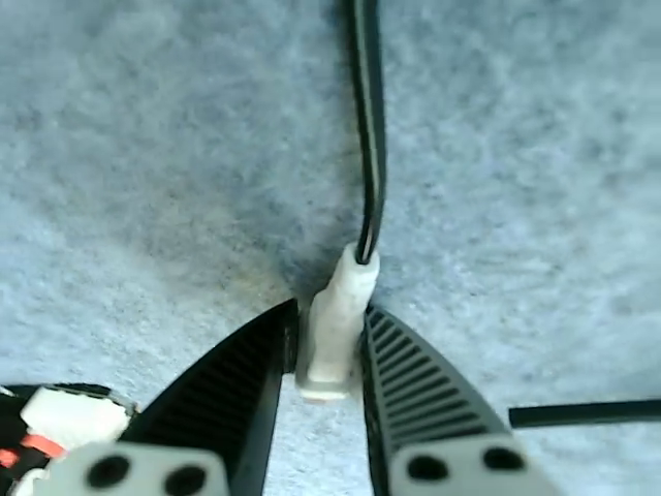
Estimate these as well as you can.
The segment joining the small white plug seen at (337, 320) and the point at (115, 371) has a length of 0.135 m.
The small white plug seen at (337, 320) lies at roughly 0.111 m from the camera.
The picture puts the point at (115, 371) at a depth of 0.201 m.
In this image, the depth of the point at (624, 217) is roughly 0.080 m.
